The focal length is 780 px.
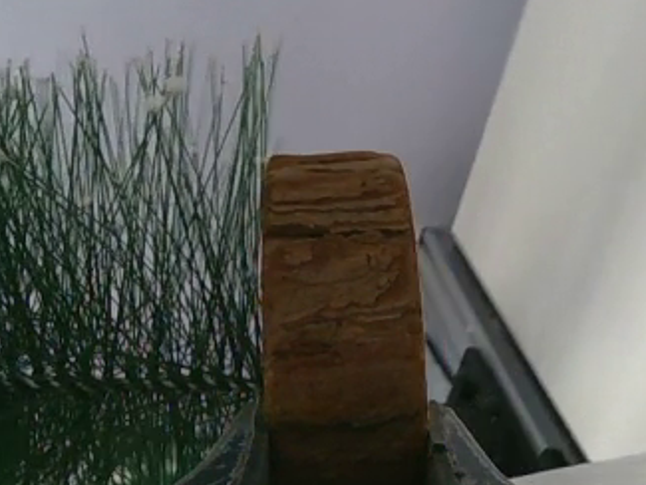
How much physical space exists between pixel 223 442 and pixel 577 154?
0.48 meters

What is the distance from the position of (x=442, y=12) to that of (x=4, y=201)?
25.45 inches

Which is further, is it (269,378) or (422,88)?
(422,88)

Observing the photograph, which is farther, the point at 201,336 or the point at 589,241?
the point at 589,241

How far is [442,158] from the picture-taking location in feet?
2.67

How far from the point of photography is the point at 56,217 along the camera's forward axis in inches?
6.57

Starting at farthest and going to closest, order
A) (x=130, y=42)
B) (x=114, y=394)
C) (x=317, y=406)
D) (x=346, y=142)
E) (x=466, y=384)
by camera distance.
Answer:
(x=346, y=142) → (x=130, y=42) → (x=466, y=384) → (x=114, y=394) → (x=317, y=406)

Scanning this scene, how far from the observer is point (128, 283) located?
167 millimetres

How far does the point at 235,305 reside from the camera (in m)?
0.17

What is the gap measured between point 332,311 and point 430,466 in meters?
0.03

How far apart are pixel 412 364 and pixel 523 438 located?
17.56 inches

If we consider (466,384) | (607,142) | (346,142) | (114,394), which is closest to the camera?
(114,394)

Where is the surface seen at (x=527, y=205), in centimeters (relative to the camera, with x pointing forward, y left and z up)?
(61.6, -16.3, 2.9)

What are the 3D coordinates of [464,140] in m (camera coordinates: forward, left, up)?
(0.807, -0.146, 0.104)

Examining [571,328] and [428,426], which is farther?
[571,328]

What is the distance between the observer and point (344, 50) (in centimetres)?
75.7

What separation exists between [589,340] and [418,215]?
0.36 m

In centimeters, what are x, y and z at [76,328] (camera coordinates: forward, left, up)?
(16.6, 5.1, -1.8)

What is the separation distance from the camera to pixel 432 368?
0.74m

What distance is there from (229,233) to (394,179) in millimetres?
47

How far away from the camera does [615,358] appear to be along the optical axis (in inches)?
18.20

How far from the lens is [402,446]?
12.2 cm

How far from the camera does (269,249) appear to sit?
129mm
